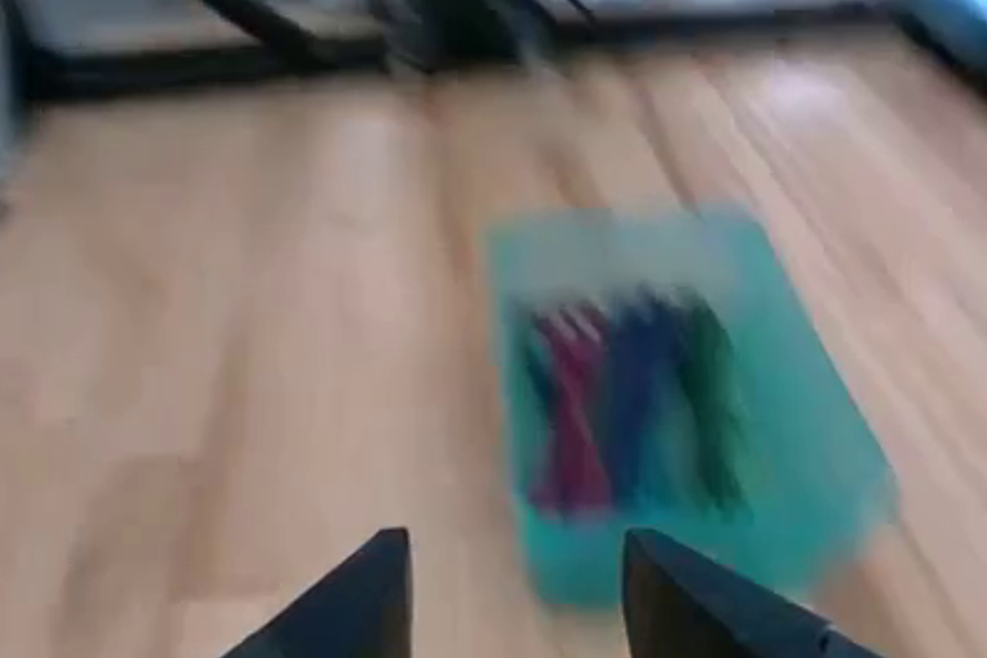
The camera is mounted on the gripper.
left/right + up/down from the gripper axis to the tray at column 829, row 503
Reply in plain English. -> To line the gripper up with the tray at column 829, row 503 in its own frame, it should move 11.8 centimetres right and 6.8 centimetres down.
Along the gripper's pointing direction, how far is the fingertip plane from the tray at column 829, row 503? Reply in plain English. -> The forward offset of the tray from the gripper's fingertips along the approach axis is 15.1 centimetres.
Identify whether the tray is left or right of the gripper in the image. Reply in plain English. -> Relative to my fingers, the tray is on my right.
